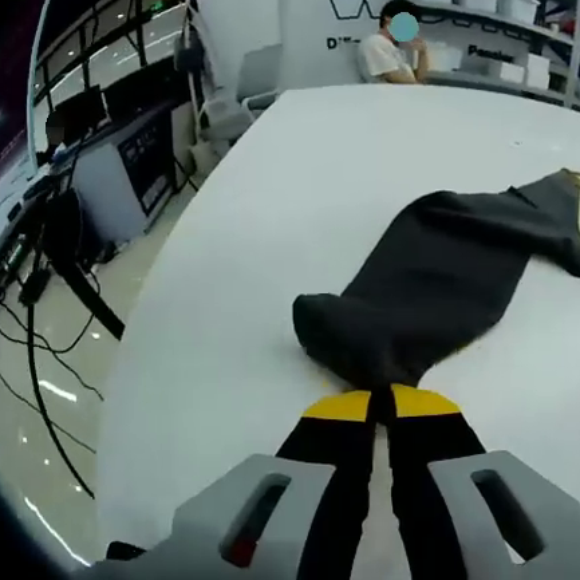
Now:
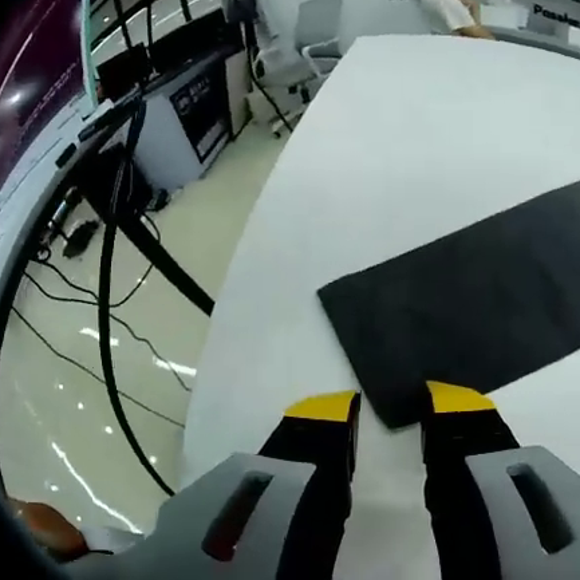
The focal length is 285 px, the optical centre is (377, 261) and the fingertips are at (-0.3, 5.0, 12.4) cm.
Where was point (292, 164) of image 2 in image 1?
[204, 210]
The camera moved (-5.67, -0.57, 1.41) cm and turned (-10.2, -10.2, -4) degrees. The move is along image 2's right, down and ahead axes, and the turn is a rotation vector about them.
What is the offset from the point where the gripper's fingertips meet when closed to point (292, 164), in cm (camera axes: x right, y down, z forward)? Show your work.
In image 1: (204, 210)
Lens distortion: too large to triangulate
Estimated depth ≈ 25.0 cm
Right of the camera ≈ -8.1 cm
Down from the camera ≈ -9.2 cm
Offset = (right, down, depth) − fingertips = (-8.1, -9.2, 25.0) − (-0.3, 5.0, 12.4) = (-7.8, -14.2, 12.6) cm
Between the fingers? no
